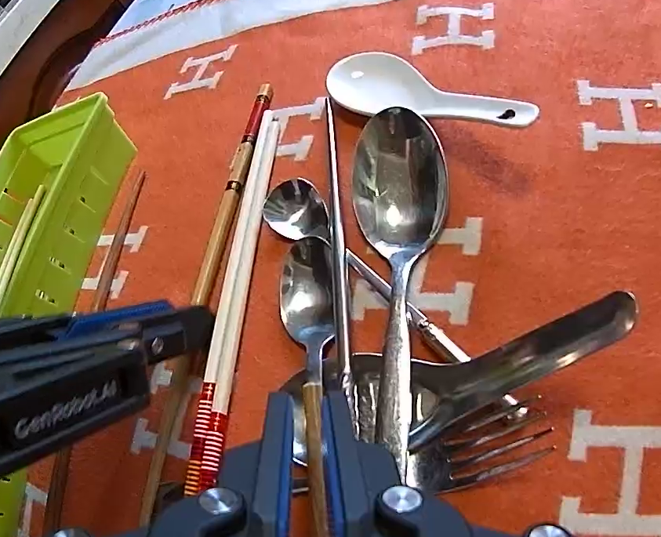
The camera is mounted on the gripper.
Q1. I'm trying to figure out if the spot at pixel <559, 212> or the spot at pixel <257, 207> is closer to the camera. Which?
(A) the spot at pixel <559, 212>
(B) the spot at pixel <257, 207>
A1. (A) the spot at pixel <559, 212>

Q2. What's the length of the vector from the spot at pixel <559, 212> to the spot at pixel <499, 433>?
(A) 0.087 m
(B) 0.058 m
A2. (A) 0.087 m

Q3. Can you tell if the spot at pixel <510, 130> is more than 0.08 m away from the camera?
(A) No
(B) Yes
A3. (B) Yes

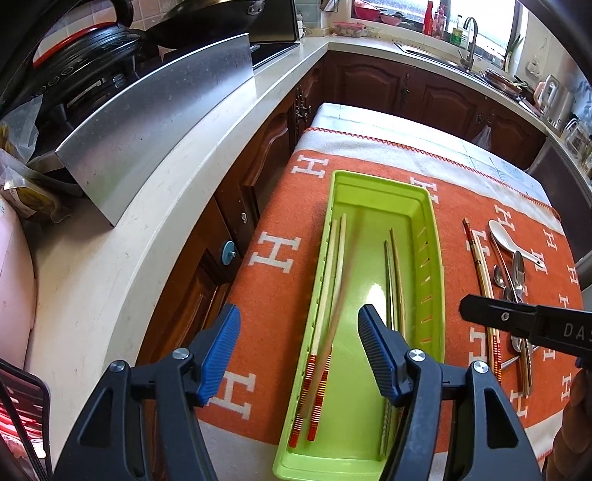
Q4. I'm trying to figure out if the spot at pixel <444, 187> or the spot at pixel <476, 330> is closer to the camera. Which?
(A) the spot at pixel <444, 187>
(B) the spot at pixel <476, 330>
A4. (B) the spot at pixel <476, 330>

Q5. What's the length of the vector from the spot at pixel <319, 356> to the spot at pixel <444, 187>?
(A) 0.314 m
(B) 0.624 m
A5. (A) 0.314 m

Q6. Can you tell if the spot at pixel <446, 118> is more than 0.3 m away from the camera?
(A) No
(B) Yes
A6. (B) Yes

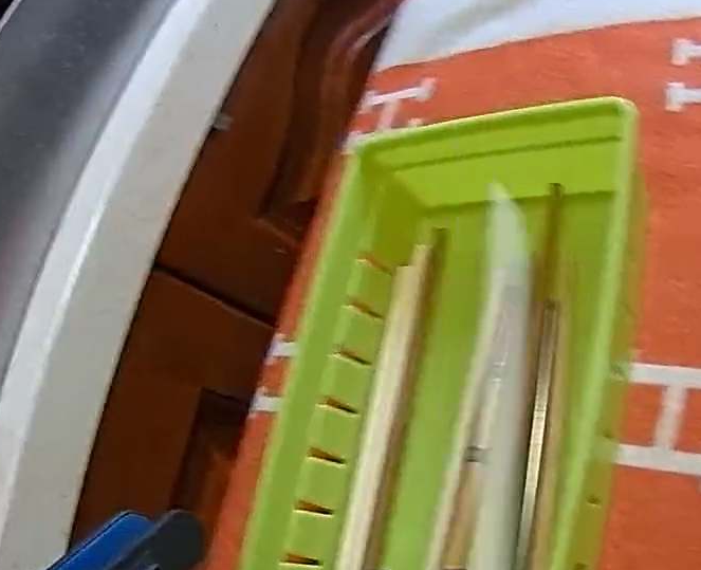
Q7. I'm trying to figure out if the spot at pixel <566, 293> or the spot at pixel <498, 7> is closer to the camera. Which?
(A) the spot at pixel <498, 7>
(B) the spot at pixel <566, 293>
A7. (B) the spot at pixel <566, 293>

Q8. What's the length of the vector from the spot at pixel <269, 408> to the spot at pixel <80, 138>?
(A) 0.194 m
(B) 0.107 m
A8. (A) 0.194 m

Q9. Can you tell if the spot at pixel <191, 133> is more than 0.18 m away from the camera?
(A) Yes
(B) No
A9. (A) Yes

